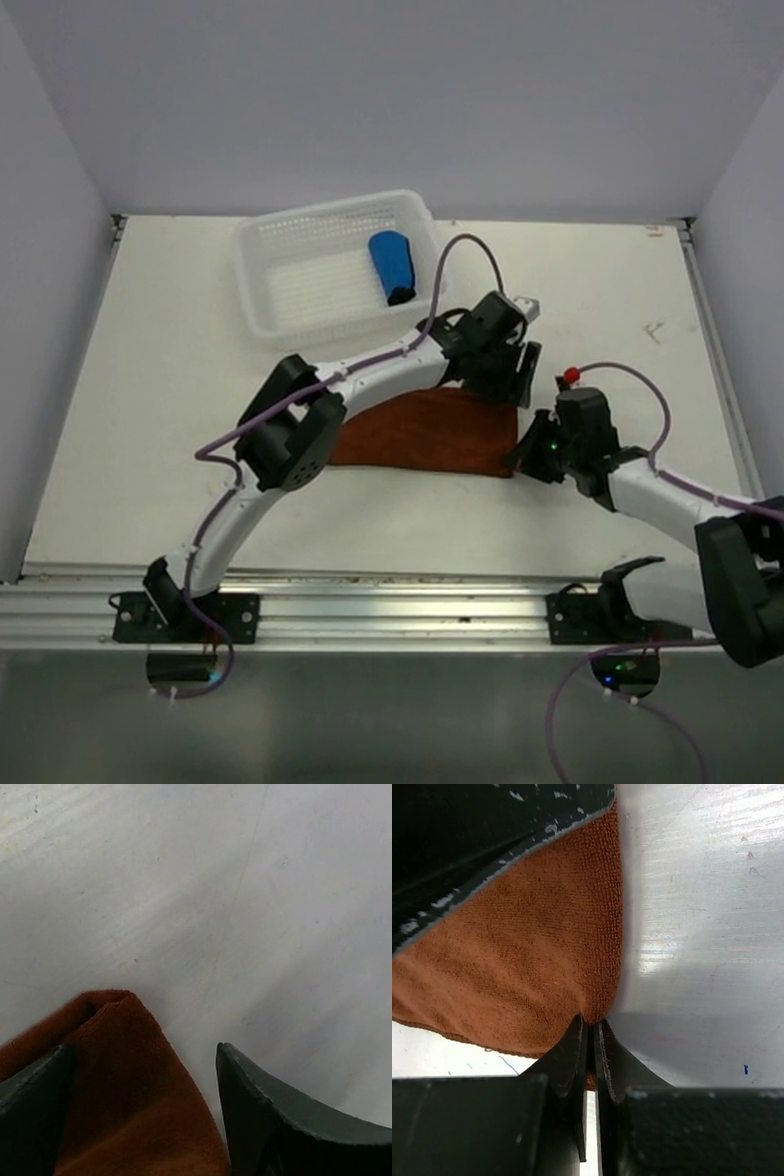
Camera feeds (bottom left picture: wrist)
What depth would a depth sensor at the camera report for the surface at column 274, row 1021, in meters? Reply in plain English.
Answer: Its depth is about 0.211 m.
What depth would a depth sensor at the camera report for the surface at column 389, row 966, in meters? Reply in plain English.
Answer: Its depth is about 0.247 m.
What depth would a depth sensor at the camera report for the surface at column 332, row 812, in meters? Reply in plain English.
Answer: Its depth is about 0.198 m.
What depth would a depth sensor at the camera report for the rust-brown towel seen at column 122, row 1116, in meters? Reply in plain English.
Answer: Its depth is about 0.163 m.
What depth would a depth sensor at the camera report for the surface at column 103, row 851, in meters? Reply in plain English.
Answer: Its depth is about 0.148 m.
